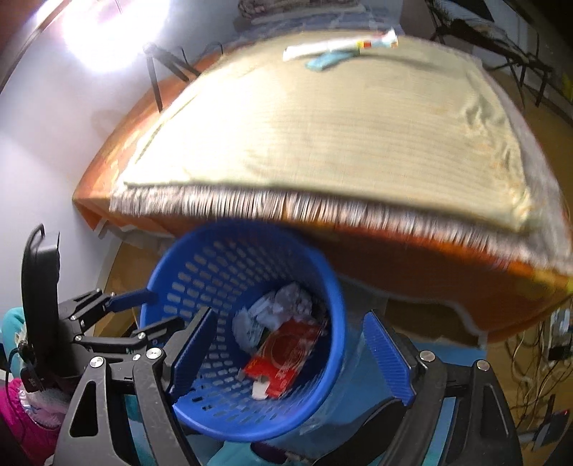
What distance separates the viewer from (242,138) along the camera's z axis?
216mm

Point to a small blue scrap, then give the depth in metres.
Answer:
[326,62], 0.240 metres

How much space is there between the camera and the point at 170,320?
169mm

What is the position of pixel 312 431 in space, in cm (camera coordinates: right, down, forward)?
(4.8, 36.6, 32.9)

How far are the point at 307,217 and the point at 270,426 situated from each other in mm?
195

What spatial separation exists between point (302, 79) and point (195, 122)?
0.165m

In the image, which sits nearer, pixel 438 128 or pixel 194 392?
pixel 438 128

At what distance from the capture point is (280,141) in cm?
19.7

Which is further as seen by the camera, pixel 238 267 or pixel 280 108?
pixel 238 267

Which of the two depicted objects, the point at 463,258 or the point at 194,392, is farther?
the point at 194,392

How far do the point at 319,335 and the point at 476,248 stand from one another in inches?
11.47

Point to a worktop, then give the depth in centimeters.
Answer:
(322, 136), 18.6 centimeters

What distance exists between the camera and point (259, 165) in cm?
19.1

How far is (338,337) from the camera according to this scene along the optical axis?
168 millimetres

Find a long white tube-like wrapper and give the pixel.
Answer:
[340, 45]

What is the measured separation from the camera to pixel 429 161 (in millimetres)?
150

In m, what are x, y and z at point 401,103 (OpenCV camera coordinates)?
(0.126, -0.162, 0.181)

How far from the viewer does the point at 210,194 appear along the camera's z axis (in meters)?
0.201

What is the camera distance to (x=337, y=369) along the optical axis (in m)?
0.159
